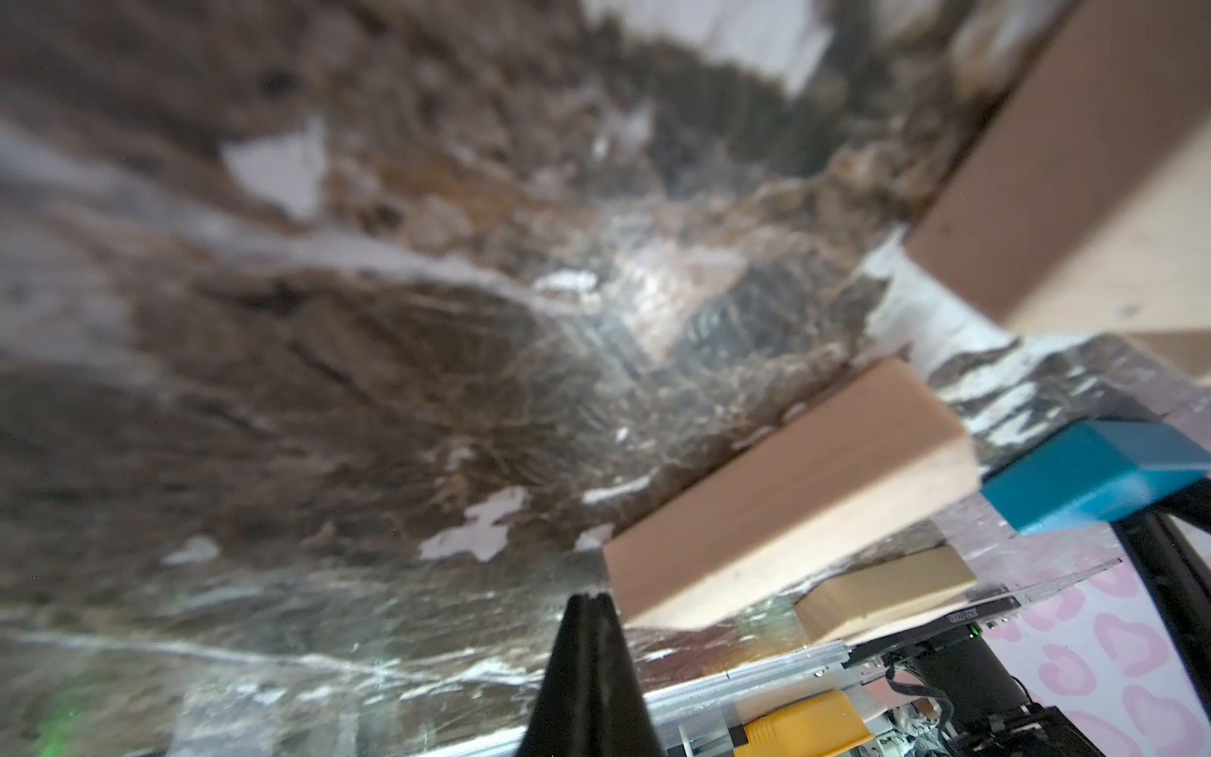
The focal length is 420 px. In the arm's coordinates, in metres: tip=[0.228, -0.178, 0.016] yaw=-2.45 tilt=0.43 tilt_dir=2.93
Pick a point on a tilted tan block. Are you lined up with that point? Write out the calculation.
Tilted tan block: pixel (786, 499)
Spot straight below the gripper: (585, 589)
Gap right in the image ≈ 0.030 m
Gap up in the image ≈ 0.044 m
Image right, in the arm's axes = (cos(yaw), sin(yaw)) = (cos(-2.45), sin(-2.45)) = (-0.770, -0.638)
Image up, in the arm's axes = (-sin(yaw), cos(yaw)) = (0.638, -0.770)
Move = gap right · image right + gap up · image up = 0.030 · (-0.770, -0.638) + 0.044 · (0.638, -0.770) = (0.005, -0.053) m
Goal = tip + move = (0.228, -0.178) + (0.005, -0.053) = (0.233, -0.231) m
Distance to move = √(0.005² + (-0.053)²) = 0.053 m
Lined up (within 0.02 m)? 0.053 ≥ 0.02, so no
